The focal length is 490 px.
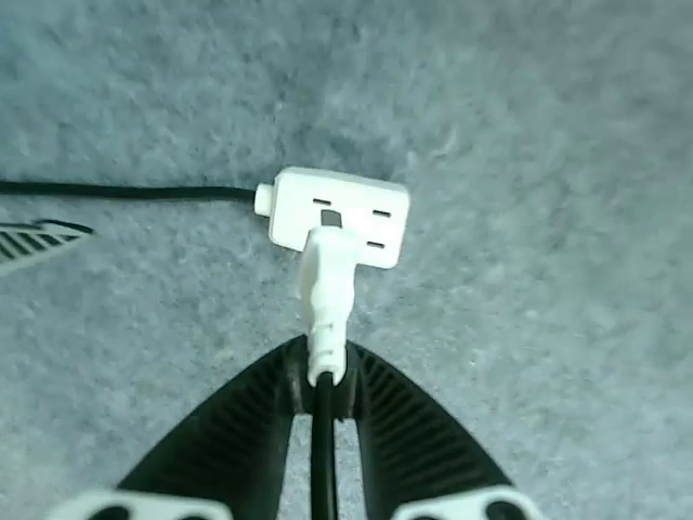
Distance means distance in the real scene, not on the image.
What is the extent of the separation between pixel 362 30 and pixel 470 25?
0.039m

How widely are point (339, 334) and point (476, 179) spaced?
0.105 metres

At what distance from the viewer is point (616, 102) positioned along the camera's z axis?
0.185 meters

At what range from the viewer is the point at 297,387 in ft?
0.373

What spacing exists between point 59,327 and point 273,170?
0.117 meters

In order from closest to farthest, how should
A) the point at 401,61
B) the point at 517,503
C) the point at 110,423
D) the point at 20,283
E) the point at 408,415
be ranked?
the point at 517,503
the point at 408,415
the point at 401,61
the point at 20,283
the point at 110,423

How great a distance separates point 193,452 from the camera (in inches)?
3.37

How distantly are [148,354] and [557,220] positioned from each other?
7.20 inches

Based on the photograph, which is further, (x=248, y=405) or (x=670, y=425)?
(x=670, y=425)

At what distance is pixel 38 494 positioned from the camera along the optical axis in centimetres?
24.3

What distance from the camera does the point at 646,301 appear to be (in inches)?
8.36

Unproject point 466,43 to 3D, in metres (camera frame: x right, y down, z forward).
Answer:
(0.039, -0.078, 0.177)

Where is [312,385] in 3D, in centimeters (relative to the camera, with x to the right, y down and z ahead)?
(-1.1, 2.9, 11.3)

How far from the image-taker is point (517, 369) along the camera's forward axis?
222 mm

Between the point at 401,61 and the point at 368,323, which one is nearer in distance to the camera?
the point at 401,61

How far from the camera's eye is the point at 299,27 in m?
0.173

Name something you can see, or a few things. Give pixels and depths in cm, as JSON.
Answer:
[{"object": "outlet", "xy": [374, 211], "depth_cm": 17.7}, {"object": "plug", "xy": [327, 272], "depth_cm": 11.5}]

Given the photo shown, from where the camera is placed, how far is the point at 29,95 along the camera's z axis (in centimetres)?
17.9
